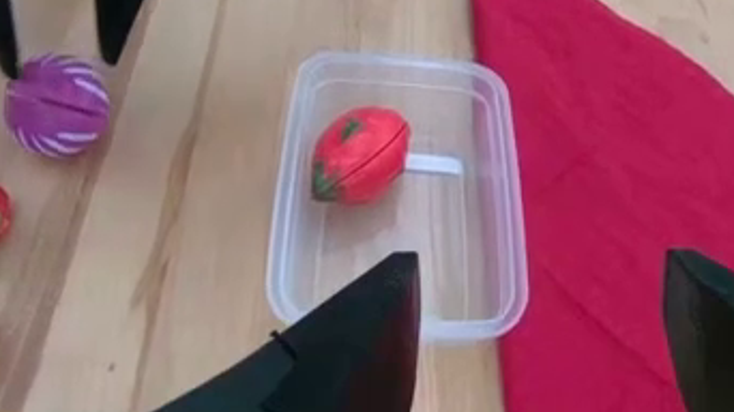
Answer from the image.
Prompt: Would the fingertips stop short of the purple-and-white striped ball with the gripper advancing 5.3 inches? True or false?
Response: True.

Prompt: Which side of the image would the red cloth near (664,170) move toward on its way to the red fruit near (363,142), the left or the right?
Response: left

Prompt: Answer left or right: which side of the purple-and-white striped ball is the hand on in the photo?
Response: right

Prompt: To bring the purple-and-white striped ball over to the red cloth near (664,170), does the robot need to move it down or up in the image?
Response: down

Prompt: Advancing 6 inches: do the gripper fingertips stop short of the red fruit near (363,142)? True or false?
Response: True.

Prompt: Can you tell me whether moving the gripper 30 inches forward would bring its fingertips beyond the red cloth near (664,170)? True or false?
Response: True.

